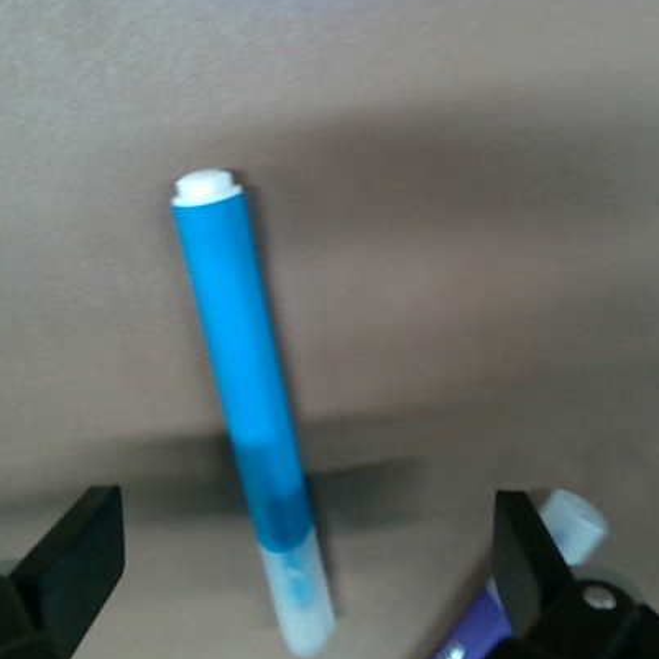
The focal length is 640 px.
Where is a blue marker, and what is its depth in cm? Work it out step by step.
Pixel: (245, 388)
Endpoints: (225, 419), (289, 405)
Size in pixels = sqrt((289 - 225)^2 + (419 - 405)^2) = 66 px
Physical size: about 1.6 cm
Depth = focal length * physical size / size in pixels = 640 * 1.6 / 66 = 15.5 cm
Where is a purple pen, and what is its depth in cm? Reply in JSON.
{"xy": [474, 633], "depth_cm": 17.9}
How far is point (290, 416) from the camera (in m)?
0.162
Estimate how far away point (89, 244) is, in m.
0.152
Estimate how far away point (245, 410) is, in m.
0.155
